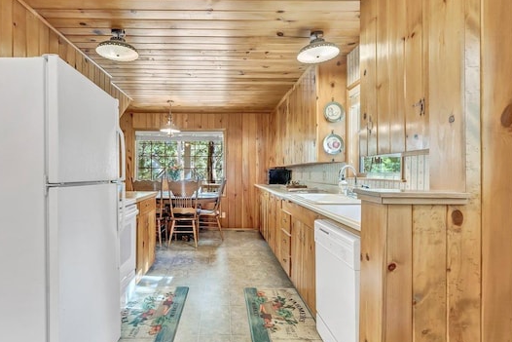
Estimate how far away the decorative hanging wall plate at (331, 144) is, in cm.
274.8
